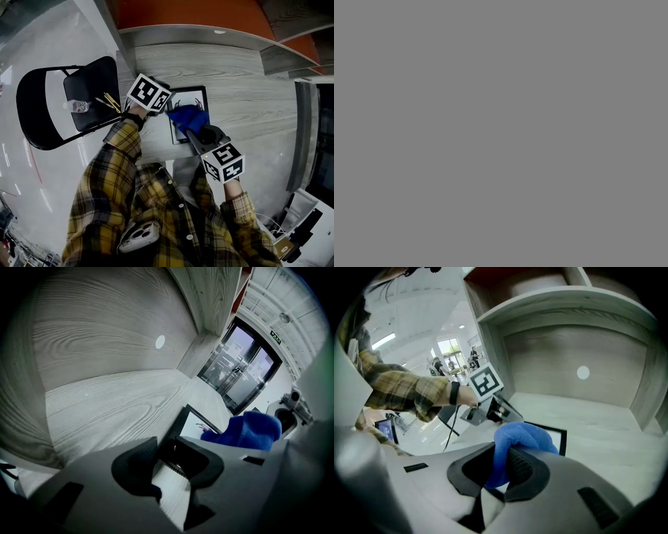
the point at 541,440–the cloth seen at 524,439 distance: 2.6 cm.
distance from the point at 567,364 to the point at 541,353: 10.9 cm.
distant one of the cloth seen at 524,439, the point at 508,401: The point at 508,401.
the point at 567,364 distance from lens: 22.4 cm.
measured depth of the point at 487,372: 16.4 cm.
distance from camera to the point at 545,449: 9.0 cm.
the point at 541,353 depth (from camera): 25.7 cm.
